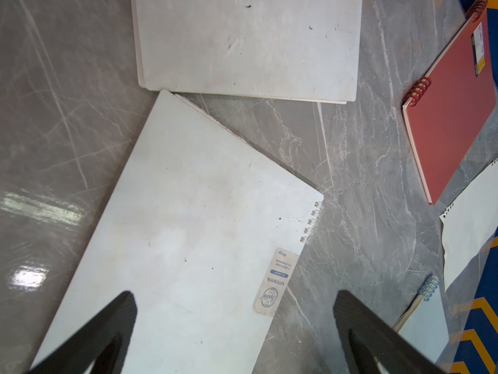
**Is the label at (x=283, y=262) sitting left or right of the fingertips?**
right

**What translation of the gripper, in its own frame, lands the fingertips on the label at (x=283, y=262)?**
right by 4.9 cm, down by 7.7 cm, forward by 9.6 cm

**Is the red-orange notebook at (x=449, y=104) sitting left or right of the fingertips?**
right

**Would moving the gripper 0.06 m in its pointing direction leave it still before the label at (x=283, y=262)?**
yes

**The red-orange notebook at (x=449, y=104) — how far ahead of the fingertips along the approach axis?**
28.3 cm

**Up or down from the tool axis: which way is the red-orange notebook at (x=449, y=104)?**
up

